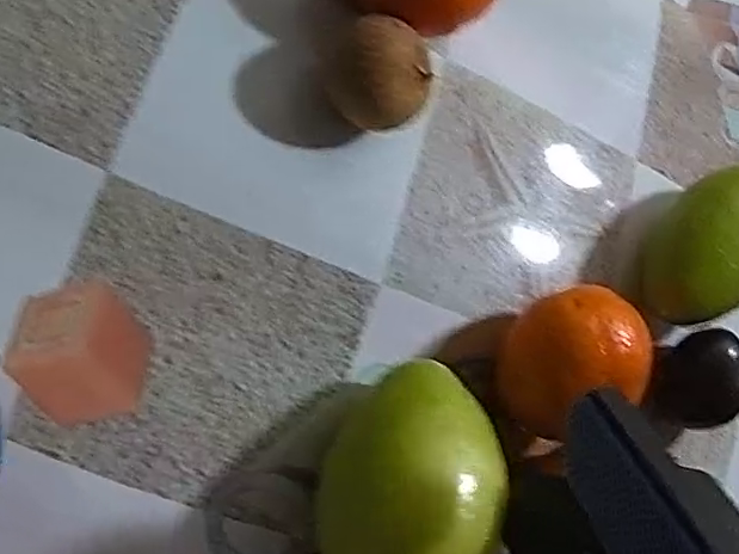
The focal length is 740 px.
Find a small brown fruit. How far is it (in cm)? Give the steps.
Position in the image: (381, 74)
Edge pixels: (343, 115), (416, 33)
Size in pixels = √((416 - 343)² + (115 - 33)²) = 110 px
Real size ≈ 2.4 cm
Depth = focal length · real size / size in pixels = 740 · 2.4 / 110 = 16.1 cm
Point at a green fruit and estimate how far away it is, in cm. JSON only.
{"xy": [414, 473], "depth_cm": 12.6}
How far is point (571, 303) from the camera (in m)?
0.15
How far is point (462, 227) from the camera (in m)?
0.18
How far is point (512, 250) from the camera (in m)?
0.18
